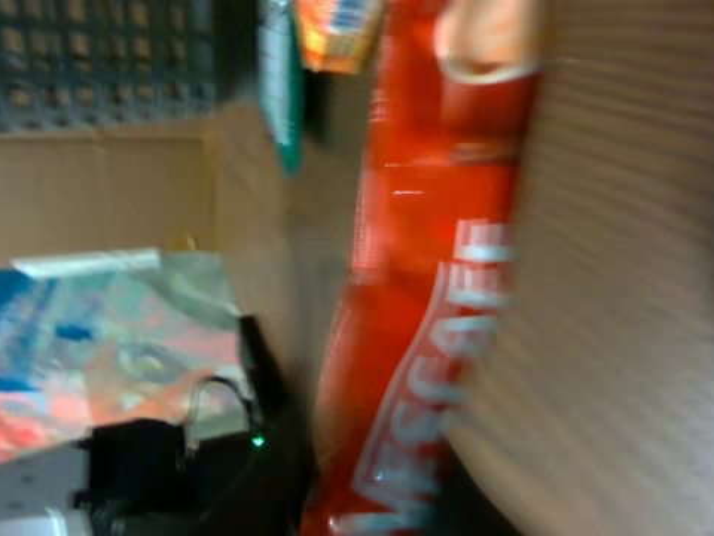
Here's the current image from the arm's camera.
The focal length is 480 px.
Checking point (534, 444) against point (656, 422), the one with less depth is point (656, 422).
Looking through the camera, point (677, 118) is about 99 mm away.
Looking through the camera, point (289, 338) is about 432 mm away.
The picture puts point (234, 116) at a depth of 583 mm.
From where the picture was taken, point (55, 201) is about 796 mm away.
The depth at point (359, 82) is 241 mm.
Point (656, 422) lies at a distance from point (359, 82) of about 195 mm.
